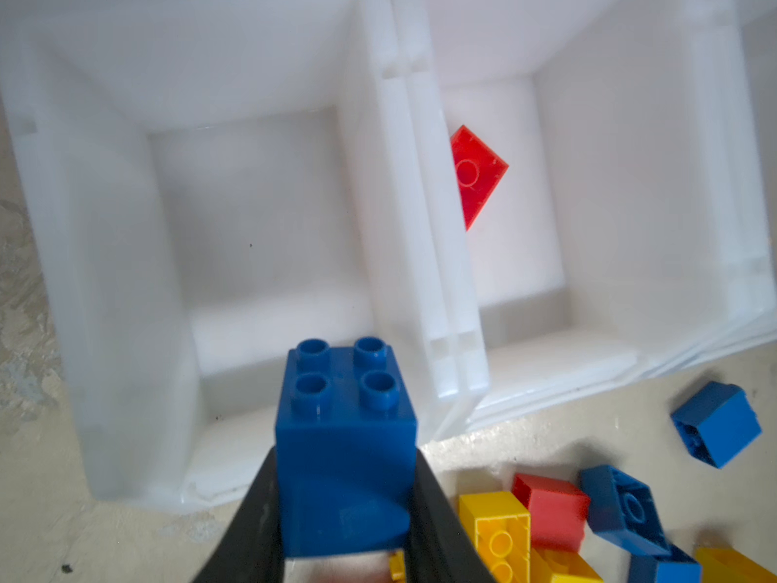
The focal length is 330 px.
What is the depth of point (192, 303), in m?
0.17
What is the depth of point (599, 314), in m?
0.18
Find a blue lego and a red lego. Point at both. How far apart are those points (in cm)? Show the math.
Blue lego: at (345, 422), depth ≈ 7.2 cm
Red lego: at (555, 500), depth ≈ 19.0 cm
Gap across the image ≈ 15.0 cm
Depth gap = 19.0 - 7.2 = 11.8 cm
Total distance = √(gap across the image² + depth gap²) = √(15.0² + 11.8²) = 19.1 cm
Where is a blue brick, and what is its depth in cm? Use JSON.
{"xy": [623, 520], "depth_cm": 18.4}
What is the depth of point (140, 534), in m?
0.18
